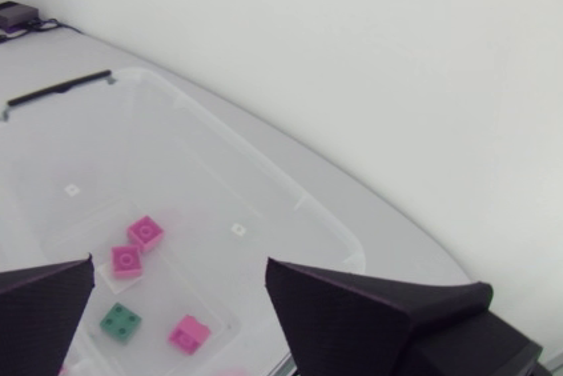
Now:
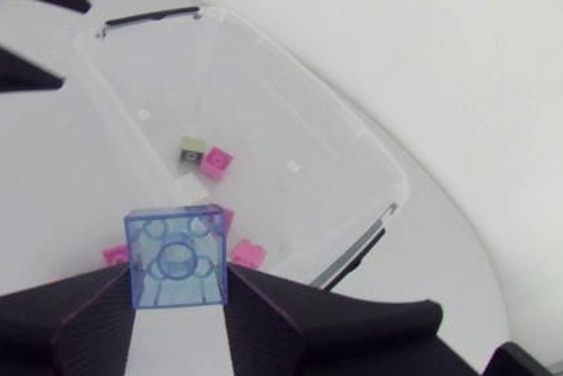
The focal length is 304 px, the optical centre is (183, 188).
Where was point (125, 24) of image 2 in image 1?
[28, 102]
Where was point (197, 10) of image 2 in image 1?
[109, 74]
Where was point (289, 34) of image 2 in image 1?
[228, 79]
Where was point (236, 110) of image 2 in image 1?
[163, 181]
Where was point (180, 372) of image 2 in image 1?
out of view
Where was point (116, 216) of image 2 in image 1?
hidden
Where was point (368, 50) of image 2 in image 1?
[313, 86]
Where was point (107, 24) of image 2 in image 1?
[8, 105]
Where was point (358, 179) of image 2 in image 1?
[304, 252]
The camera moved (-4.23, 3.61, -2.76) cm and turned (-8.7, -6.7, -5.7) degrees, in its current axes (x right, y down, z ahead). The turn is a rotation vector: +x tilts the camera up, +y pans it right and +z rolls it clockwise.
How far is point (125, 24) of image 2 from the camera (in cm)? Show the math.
In image 1: (28, 102)
Lens distortion: too large to triangulate
Estimated depth ≈ 25.7 cm
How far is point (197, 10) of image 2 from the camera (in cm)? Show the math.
In image 1: (109, 74)
Lens distortion: too large to triangulate
Estimated depth ≈ 28.7 cm
